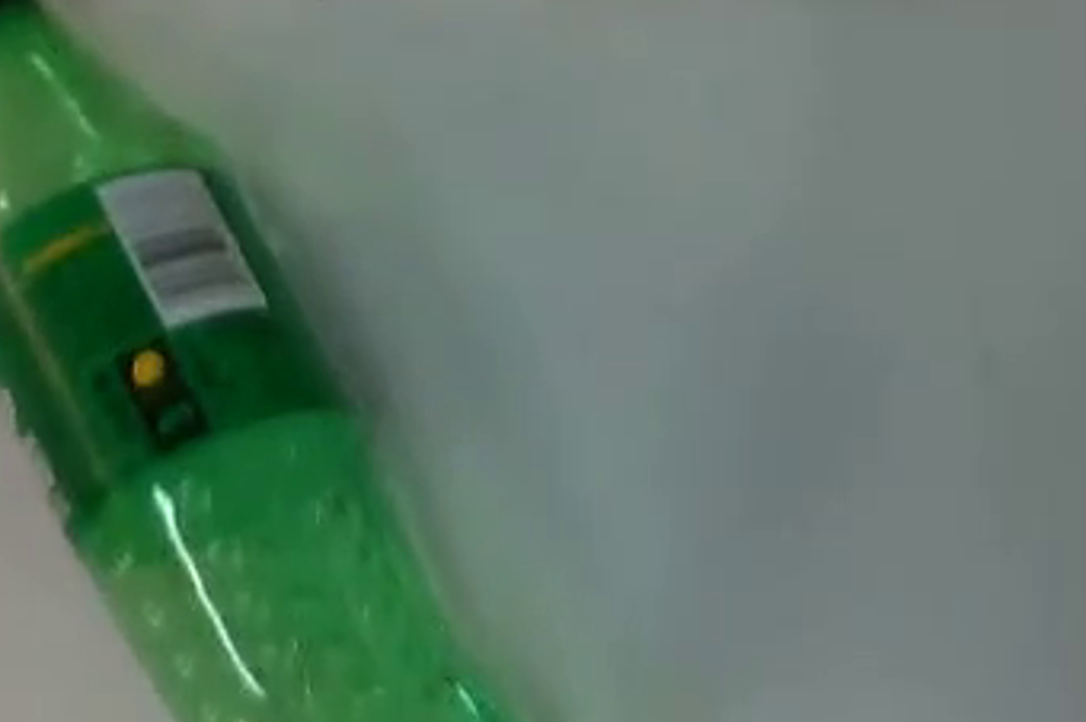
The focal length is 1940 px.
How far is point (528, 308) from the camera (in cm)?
44.2
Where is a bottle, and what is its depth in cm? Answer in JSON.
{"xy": [135, 327], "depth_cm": 38.5}
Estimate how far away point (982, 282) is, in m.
0.43
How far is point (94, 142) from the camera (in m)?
0.40
